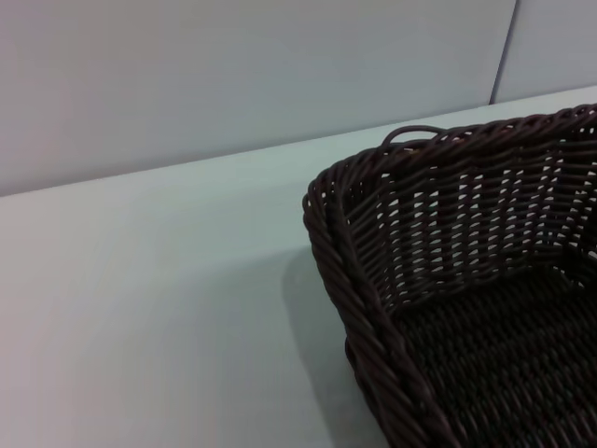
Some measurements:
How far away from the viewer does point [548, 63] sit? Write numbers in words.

Twenty-three inches

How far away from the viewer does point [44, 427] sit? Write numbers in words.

Thirteen inches

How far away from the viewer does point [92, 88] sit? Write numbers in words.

Eighteen inches

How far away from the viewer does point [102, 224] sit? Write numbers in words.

Eighteen inches

